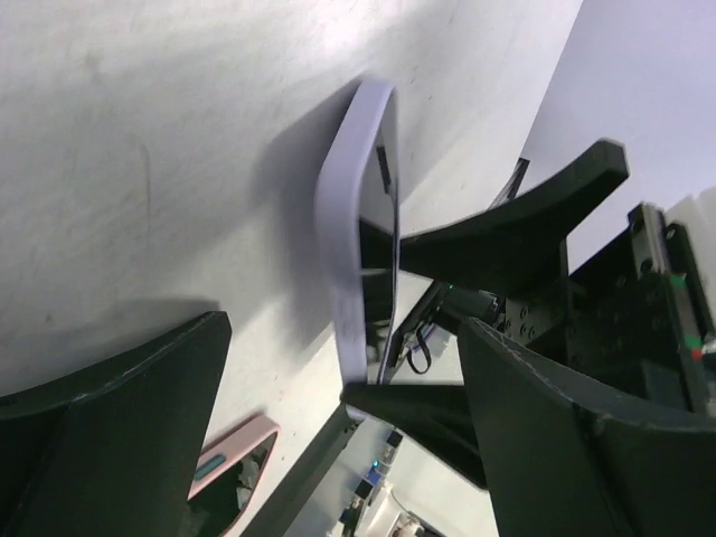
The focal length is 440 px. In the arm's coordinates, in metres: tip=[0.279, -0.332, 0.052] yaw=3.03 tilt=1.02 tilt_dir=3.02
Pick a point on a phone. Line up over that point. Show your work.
Phone: at (229, 467)
Going straight down, the gripper lands at: (256, 278)
Error right in the image ≈ -0.050 m
Error up in the image ≈ -0.072 m
Image right, in the arm's axes = (cos(yaw), sin(yaw)) = (cos(3.03), sin(3.03)) = (-0.994, 0.111)
Image up, in the arm's axes = (-sin(yaw), cos(yaw)) = (-0.111, -0.994)
Move = error right × image right + error up × image up = -0.050 × (-0.994, 0.111) + (-0.072) × (-0.111, -0.994) = (0.058, 0.066) m
New position = tip + move = (0.279, -0.332) + (0.058, 0.066) = (0.337, -0.266) m
Distance to move = √(0.058² + 0.066²) = 0.088 m
Lined up already (within 0.02 m)? 0.088 ≥ 0.02, so no
